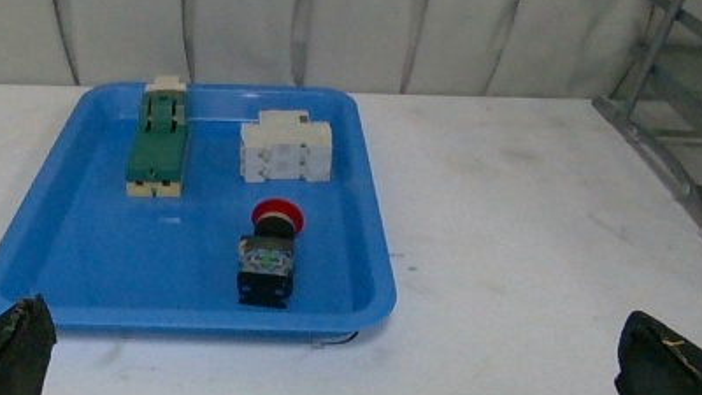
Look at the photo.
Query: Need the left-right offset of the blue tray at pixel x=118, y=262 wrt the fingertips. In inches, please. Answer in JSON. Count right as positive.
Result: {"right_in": -4.3}
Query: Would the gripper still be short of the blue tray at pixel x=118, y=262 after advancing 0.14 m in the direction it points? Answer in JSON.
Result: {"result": true}
